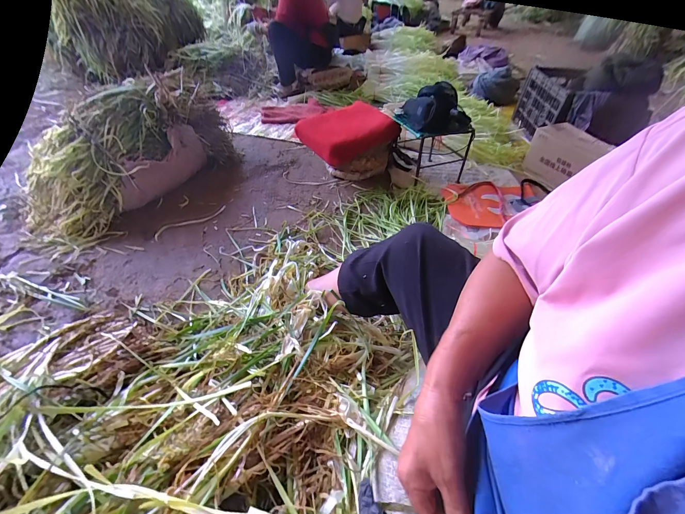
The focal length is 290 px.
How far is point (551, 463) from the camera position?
0.187 meters

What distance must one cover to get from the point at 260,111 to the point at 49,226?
4.406ft

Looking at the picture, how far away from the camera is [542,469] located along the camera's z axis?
0.191 metres

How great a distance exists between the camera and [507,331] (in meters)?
0.320

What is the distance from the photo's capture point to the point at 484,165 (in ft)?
4.750

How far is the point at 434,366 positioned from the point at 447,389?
26 millimetres

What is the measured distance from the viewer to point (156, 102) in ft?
3.804

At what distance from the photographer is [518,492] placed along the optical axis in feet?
0.666

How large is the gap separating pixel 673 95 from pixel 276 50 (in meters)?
2.385

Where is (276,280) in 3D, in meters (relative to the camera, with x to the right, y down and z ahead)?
(-0.157, 0.055, 0.705)

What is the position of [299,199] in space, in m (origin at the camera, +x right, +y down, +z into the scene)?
(-0.181, -0.243, 1.244)

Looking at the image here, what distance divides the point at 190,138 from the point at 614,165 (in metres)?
1.388

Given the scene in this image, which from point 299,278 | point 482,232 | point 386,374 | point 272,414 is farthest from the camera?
point 482,232

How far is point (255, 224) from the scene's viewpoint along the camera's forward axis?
1.117 meters

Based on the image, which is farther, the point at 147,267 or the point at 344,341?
the point at 147,267

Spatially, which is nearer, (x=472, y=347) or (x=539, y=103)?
(x=472, y=347)

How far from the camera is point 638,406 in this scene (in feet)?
0.503

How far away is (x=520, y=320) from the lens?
320 millimetres

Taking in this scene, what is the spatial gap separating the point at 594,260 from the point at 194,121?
1417 mm

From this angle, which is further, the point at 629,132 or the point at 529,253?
the point at 629,132

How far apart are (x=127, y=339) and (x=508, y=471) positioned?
0.732 metres

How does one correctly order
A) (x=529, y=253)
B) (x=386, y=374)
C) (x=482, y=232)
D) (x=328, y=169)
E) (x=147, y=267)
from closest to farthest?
(x=529, y=253), (x=386, y=374), (x=147, y=267), (x=482, y=232), (x=328, y=169)

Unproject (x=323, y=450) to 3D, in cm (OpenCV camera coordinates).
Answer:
(-3.1, 31.1, 47.4)
